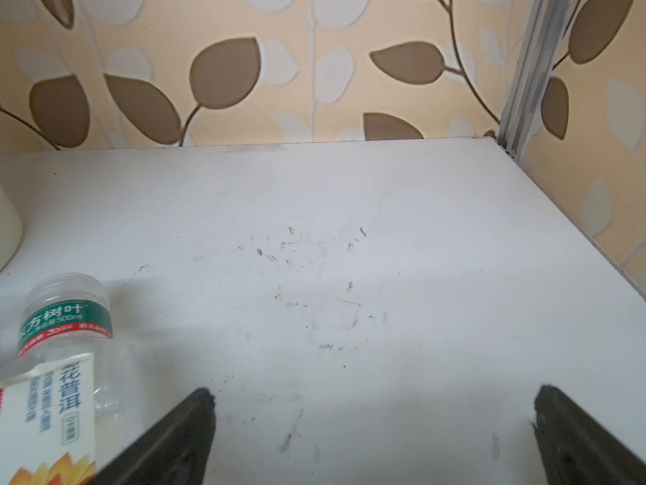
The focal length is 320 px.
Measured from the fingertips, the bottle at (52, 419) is 133 millimeters away.
